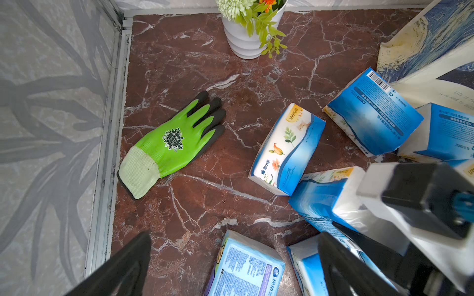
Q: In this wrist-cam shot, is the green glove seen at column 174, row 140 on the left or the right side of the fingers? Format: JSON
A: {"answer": "left"}
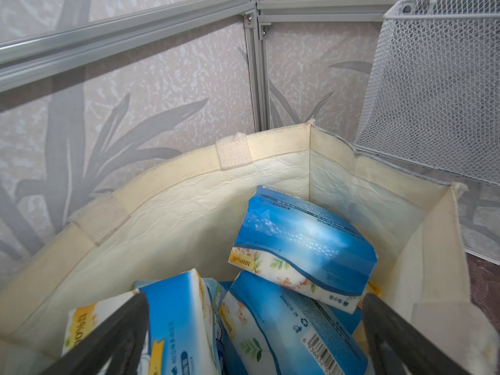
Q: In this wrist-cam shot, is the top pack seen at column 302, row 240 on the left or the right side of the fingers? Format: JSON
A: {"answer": "right"}
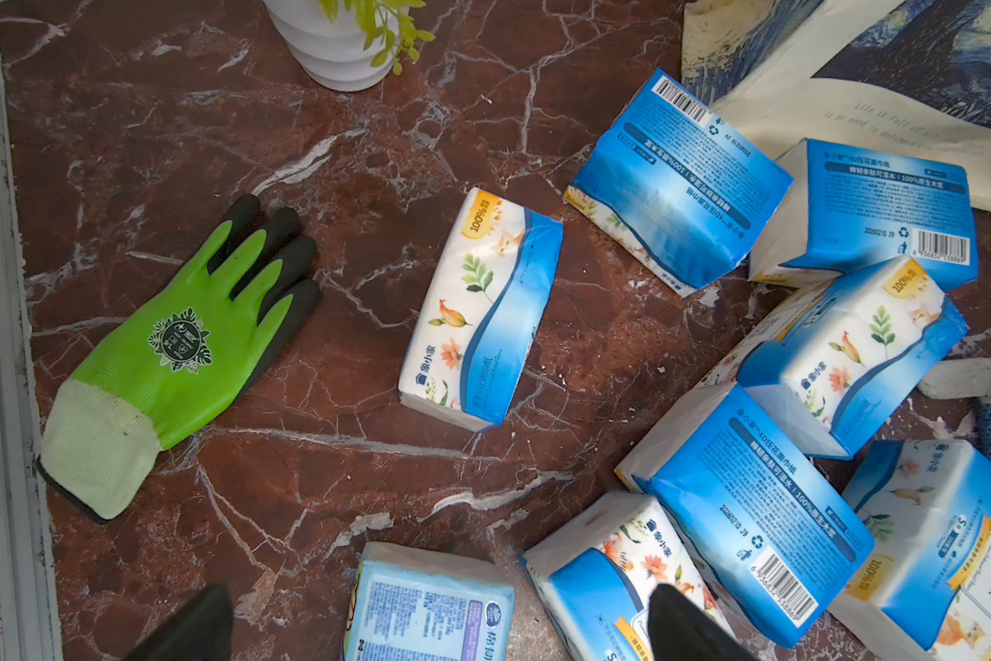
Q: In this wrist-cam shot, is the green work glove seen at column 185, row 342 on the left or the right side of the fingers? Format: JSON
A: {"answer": "left"}
